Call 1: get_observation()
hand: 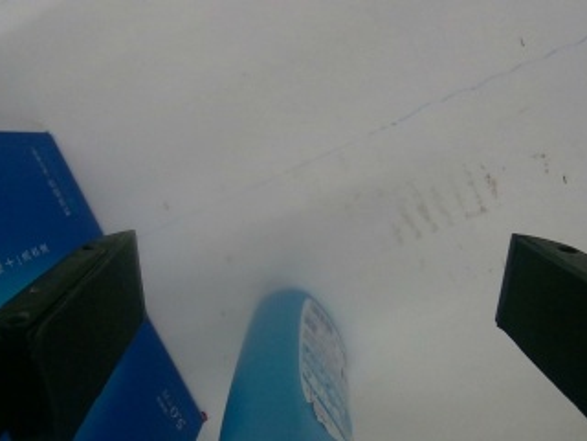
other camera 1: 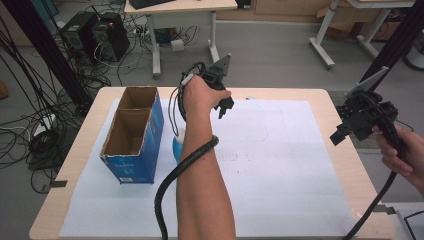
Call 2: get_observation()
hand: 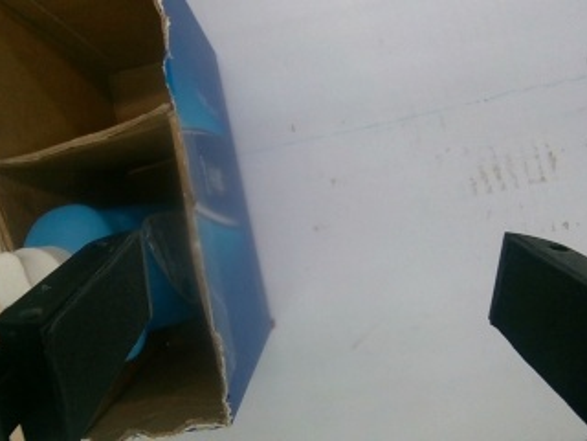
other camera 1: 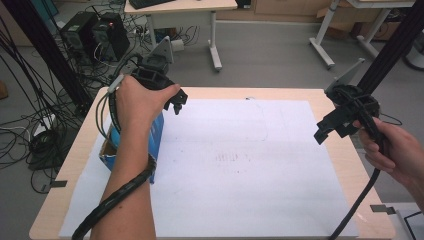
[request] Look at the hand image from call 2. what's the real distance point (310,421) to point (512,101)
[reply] roughly 31.6 cm
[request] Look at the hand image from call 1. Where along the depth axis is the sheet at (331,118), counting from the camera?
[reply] Somewhere near 25.3 cm.
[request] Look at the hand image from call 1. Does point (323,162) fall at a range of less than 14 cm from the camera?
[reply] No
